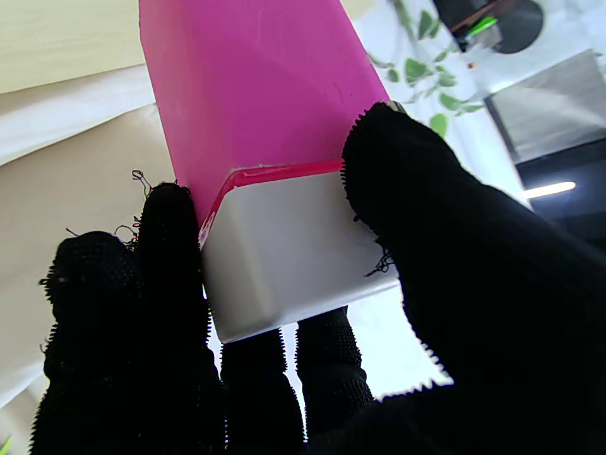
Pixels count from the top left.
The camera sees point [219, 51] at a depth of 11.0 cm.
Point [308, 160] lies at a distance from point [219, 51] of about 4.7 cm.
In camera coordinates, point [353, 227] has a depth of 10.2 cm.
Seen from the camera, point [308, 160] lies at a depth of 10.6 cm.
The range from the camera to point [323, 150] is 10.9 cm.
